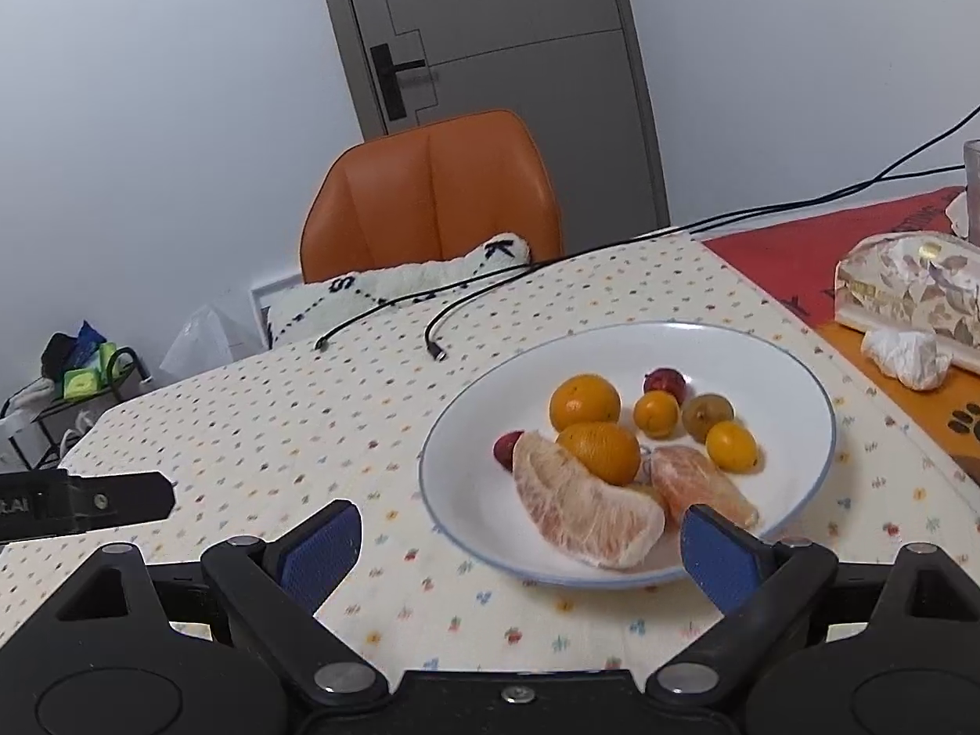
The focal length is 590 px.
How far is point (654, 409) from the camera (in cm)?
30.9
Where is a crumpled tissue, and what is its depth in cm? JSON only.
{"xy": [905, 358], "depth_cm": 30.4}
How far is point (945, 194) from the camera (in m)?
0.587
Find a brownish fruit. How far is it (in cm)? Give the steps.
Location: (707, 413)
Edge pixels: (686, 430), (725, 398)
Size in the image = √((725 - 686)² + (430 - 398)²) = 50 px
True size ≈ 2.7 cm
Distance = focal length · true size / size in the image = 590 · 2.7 / 50 = 31.9 cm
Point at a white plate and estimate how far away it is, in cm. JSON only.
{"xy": [776, 370], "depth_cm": 29.8}
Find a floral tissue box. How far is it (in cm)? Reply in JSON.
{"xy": [932, 300], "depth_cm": 30.4}
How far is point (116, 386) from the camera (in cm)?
157.9
